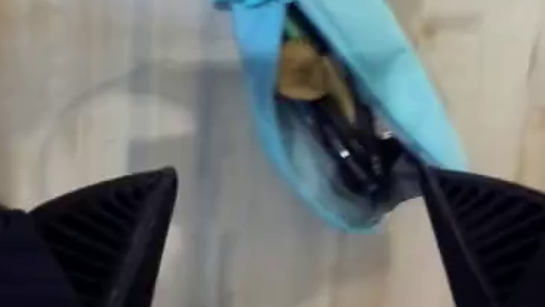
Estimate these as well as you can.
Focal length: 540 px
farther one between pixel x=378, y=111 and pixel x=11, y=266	Pixel x=378, y=111
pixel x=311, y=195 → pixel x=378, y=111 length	0.06 metres
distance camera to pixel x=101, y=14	0.37 metres
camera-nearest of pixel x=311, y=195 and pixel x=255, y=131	Pixel x=311, y=195
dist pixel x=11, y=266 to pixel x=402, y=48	0.26 metres
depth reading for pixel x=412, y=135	0.32 metres
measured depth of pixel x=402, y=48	0.33 metres
